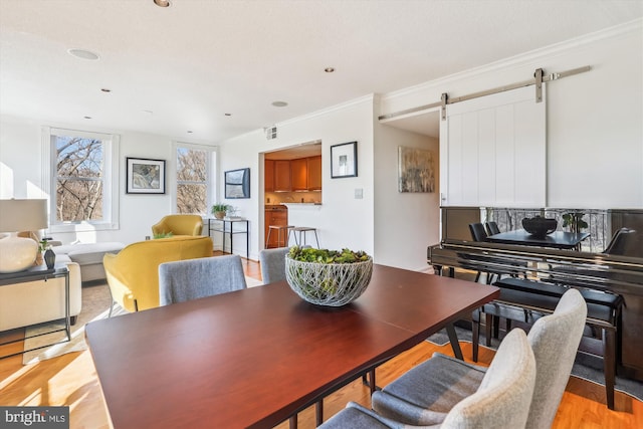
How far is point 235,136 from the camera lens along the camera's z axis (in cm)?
659

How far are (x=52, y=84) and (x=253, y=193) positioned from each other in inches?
128

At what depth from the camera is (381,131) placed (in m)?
4.20

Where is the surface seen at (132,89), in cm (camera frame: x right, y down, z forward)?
(-223, -147, 386)

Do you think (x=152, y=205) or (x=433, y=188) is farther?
(x=152, y=205)

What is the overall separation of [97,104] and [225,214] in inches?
113

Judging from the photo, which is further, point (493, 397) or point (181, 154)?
point (181, 154)

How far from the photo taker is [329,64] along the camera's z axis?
3162mm

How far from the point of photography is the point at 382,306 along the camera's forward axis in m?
1.27

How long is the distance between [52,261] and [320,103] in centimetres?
337

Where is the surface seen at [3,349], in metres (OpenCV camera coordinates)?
(-2.45, 1.04, 2.53)

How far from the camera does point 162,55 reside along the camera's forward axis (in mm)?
2932

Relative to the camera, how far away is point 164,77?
345cm

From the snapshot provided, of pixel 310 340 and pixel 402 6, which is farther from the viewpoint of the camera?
pixel 402 6

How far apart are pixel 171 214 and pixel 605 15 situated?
6.73 metres

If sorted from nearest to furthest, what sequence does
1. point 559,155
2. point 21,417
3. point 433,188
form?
point 21,417, point 559,155, point 433,188

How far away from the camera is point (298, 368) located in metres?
0.82

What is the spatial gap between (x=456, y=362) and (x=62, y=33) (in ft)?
11.4

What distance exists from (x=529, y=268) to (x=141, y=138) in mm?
6552

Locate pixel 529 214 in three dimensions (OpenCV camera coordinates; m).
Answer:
(1.71, 0.00, 2.69)

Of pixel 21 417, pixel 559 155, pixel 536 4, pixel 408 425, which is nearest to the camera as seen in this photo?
pixel 408 425

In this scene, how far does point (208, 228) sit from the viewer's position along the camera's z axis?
7.18 metres

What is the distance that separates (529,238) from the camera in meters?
2.58
